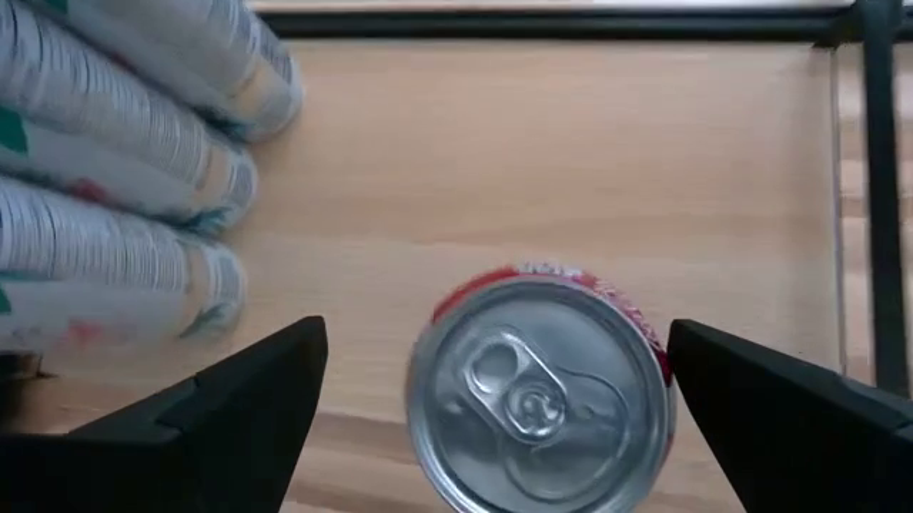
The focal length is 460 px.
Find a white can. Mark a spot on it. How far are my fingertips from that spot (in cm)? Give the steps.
Where the fingertips would meet: pixel (509, 335), depth ≈ 10.9 cm
White can: pixel (103, 141), depth ≈ 16.3 cm
Forward = object depth - fingertip depth = 16.3 - 10.9 = 5.4 cm
Right of the fingertips ≈ -14.0 cm
Down from the fingertips ≈ -6.0 cm
Distance = √(forward² + right² + down²) = √(5.4² + (-14.0)² + (-6.0)²) = 16.2 cm
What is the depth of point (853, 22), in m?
0.214
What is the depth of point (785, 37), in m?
0.229
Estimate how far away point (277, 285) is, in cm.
24.3
